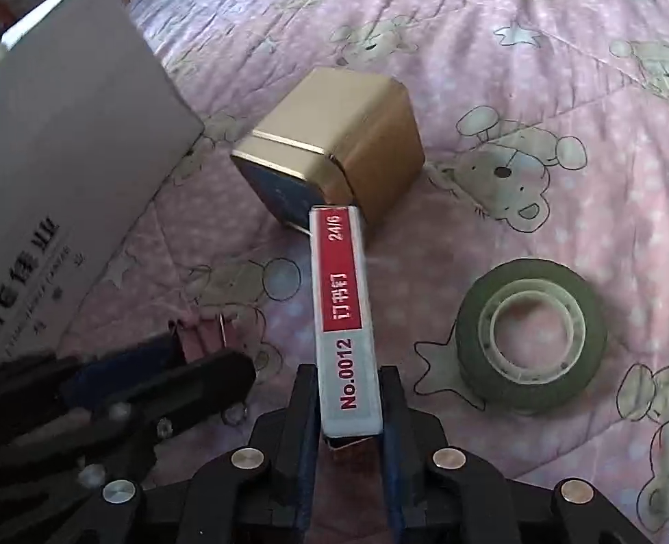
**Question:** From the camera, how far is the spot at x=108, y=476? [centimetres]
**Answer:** approx. 7.7 centimetres

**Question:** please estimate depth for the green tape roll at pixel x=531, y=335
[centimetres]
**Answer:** approx. 12.1 centimetres

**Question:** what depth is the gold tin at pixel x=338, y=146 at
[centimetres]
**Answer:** approx. 12.6 centimetres

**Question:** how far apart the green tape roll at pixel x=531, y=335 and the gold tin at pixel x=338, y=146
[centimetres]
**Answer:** approx. 8.4 centimetres

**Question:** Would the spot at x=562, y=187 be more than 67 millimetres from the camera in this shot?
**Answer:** yep

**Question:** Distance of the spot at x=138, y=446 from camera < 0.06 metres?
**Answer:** nope

